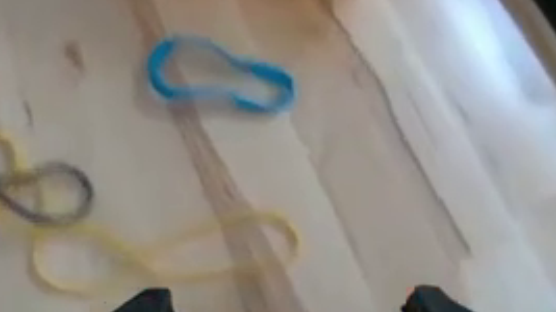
> Work out which of the spot at 419,148 and the spot at 188,302 is closer to the camera.
The spot at 188,302.
> Tell me how far into the scene the spot at 59,40 sits, measured from the camera. Give it in cm.
32.9 centimetres.
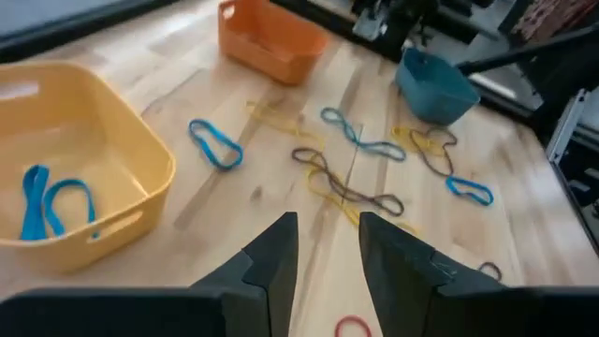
> Work out which of the spot at 294,241 and the spot at 133,212 is closer to the camera.
The spot at 294,241.
> Tell me how far into the scene the spot at 564,43 sits, measured from the camera. Give it in cm.
53.8 centimetres.
